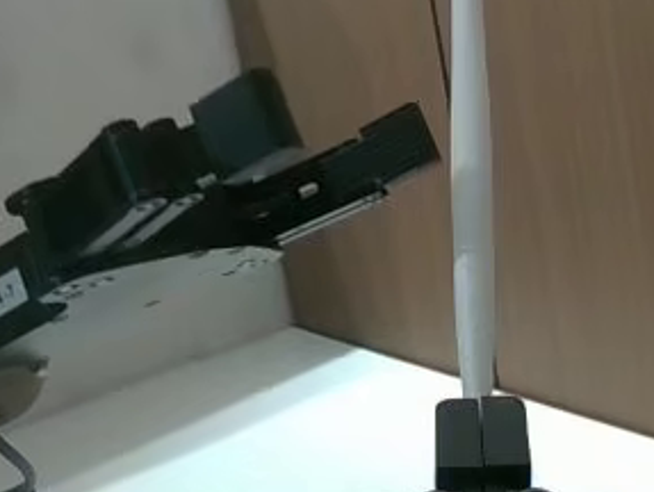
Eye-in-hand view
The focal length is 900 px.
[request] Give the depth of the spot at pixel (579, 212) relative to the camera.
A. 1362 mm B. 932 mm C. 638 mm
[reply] C.
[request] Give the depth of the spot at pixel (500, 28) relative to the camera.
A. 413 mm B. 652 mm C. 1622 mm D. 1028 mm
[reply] B.
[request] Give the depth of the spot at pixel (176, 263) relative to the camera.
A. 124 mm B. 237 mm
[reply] B.
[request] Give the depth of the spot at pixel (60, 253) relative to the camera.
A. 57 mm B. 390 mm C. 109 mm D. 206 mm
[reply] D.
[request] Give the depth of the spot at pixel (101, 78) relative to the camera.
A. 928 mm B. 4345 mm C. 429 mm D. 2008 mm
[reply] A.
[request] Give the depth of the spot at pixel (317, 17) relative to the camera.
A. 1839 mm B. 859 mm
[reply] B.
